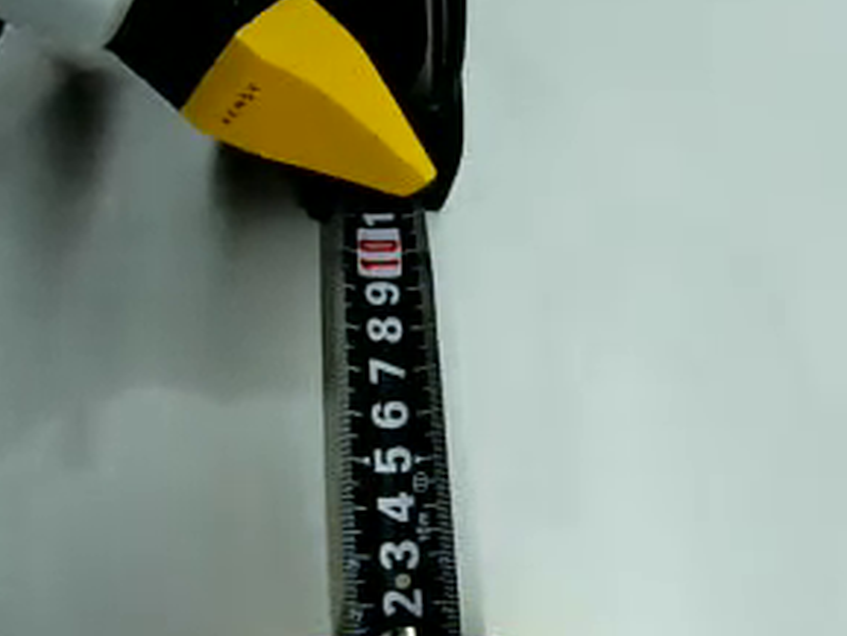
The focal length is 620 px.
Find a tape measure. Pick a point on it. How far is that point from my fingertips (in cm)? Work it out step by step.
Where the fingertips would meet: at (427, 616), depth: about 12.5 cm
Tape measure: at (391, 499), depth: about 12.0 cm
Ahead = object depth - fingertip depth = 12.0 - 12.5 = -0.5 cm
Right of the fingertips: about -0.8 cm
Down from the fingertips: about -2.9 cm
Total distance = sqrt(ahead^2 + right^2 + down^2) = sqrt((-0.5)^2 + (-0.8)^2 + (-2.9)^2) = 3.0 cm
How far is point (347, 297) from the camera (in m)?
0.14
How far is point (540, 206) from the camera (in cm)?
16.9
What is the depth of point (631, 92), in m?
0.18
